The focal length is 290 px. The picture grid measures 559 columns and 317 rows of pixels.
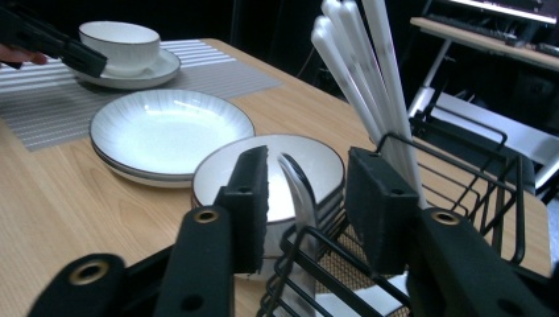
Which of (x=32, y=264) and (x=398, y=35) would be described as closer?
(x=32, y=264)

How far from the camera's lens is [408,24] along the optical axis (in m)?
1.559

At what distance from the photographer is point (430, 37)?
5.450ft

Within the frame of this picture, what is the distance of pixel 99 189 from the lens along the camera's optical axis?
285 mm

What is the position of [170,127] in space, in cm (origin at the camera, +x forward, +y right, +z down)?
(37.6, -14.2, -4.0)

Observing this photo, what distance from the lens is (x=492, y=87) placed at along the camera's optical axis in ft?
2.584

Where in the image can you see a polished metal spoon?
(297, 192)

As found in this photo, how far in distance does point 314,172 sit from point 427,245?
0.522 feet

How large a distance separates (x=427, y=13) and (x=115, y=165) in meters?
1.790

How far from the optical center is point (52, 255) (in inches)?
8.78

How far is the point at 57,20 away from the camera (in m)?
1.100

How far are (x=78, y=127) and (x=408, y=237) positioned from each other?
0.404 m

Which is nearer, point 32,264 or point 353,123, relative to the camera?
point 32,264

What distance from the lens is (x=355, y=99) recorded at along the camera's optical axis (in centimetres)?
16.9

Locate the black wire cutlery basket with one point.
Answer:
(462, 172)

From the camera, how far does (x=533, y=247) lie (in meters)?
0.351

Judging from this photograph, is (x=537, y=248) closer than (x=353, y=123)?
Yes

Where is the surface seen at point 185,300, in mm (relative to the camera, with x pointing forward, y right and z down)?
(46, -15, 23)

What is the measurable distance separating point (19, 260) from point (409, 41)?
68.85 inches
